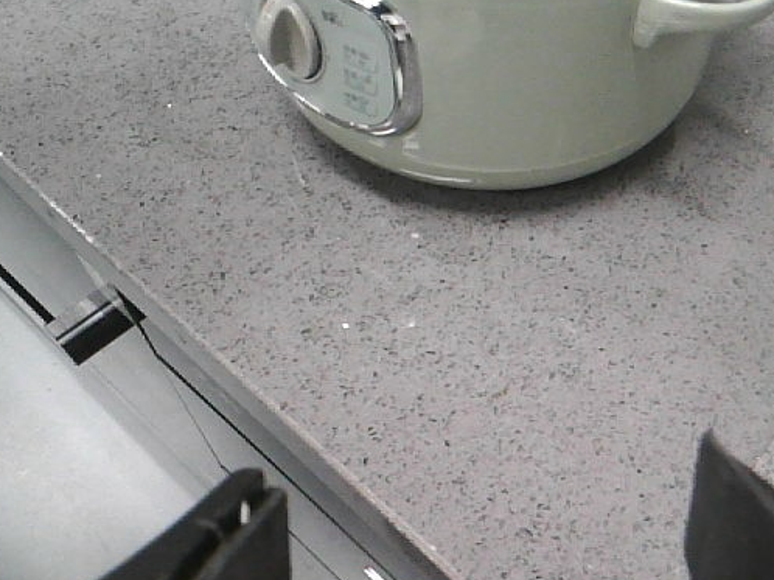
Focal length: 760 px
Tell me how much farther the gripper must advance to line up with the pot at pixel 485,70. 239 mm
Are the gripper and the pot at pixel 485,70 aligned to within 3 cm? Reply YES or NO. NO
